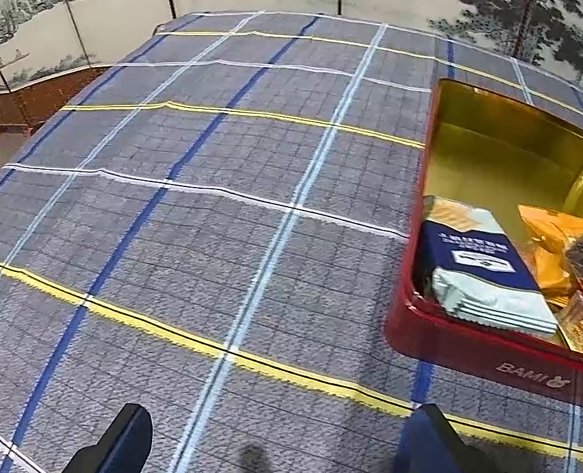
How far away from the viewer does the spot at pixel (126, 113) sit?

0.362m

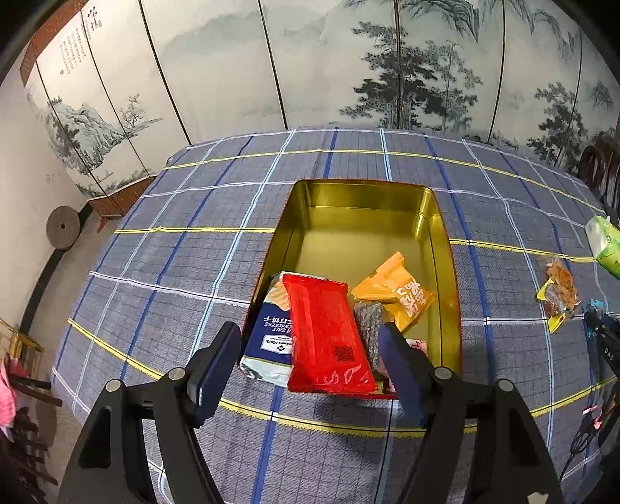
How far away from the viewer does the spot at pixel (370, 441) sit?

0.156m

